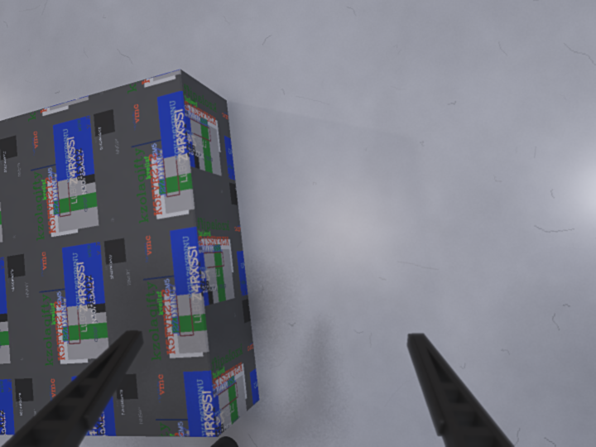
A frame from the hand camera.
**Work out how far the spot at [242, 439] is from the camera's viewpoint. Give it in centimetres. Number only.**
25.3

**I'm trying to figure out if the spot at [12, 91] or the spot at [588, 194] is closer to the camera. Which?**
spot at [588, 194]

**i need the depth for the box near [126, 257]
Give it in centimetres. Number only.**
22.2

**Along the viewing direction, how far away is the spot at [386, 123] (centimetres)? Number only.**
23.5

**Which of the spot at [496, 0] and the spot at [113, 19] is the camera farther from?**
spot at [113, 19]

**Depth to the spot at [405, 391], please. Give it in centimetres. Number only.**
22.6

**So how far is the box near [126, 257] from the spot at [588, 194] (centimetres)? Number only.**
23.1

